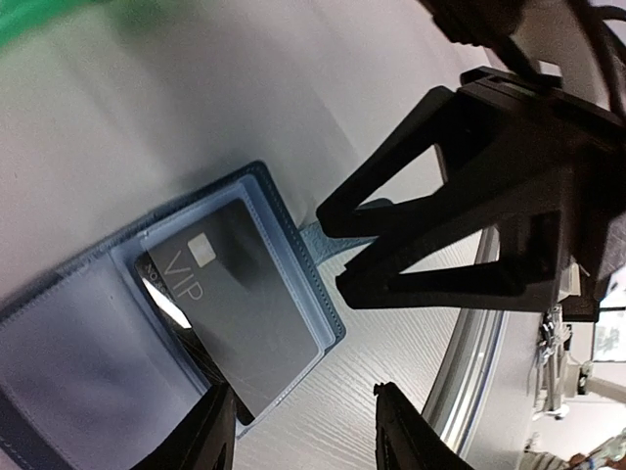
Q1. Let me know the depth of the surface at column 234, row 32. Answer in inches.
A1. 6 in.

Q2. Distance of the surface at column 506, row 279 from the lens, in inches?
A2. 4 in.

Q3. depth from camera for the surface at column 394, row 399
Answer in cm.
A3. 8 cm.

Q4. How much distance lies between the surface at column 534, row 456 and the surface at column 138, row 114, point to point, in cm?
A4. 109 cm.

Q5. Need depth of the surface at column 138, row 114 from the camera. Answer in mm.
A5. 120 mm.

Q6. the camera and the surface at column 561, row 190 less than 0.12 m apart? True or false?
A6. True.

